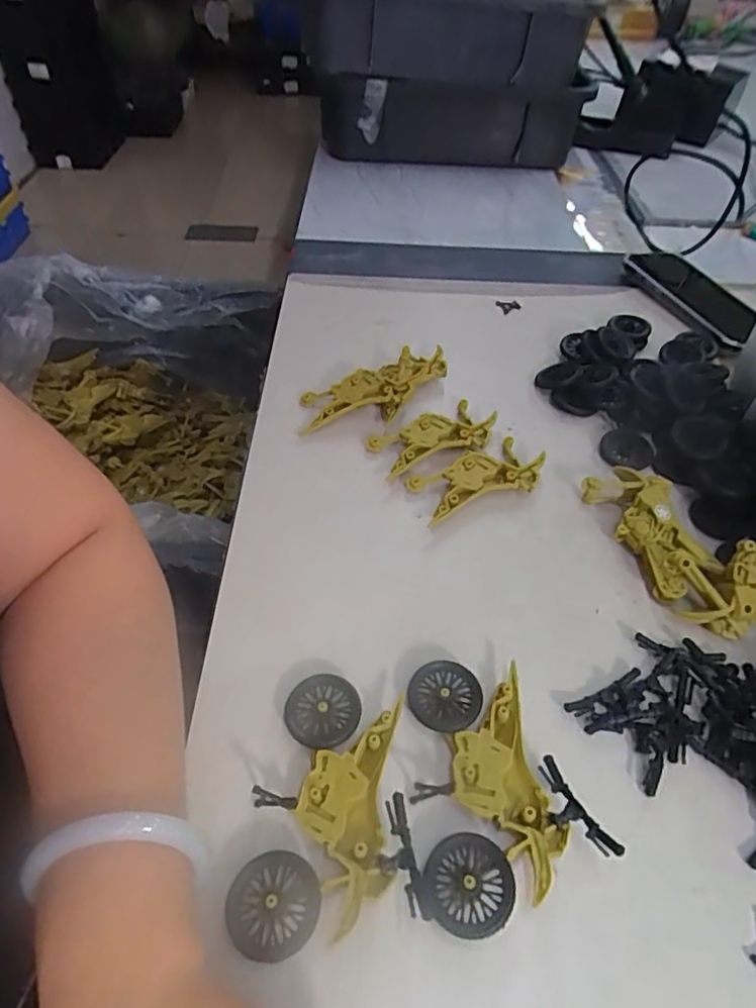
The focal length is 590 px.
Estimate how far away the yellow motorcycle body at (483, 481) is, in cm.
41.5
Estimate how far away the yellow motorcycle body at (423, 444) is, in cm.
44.2
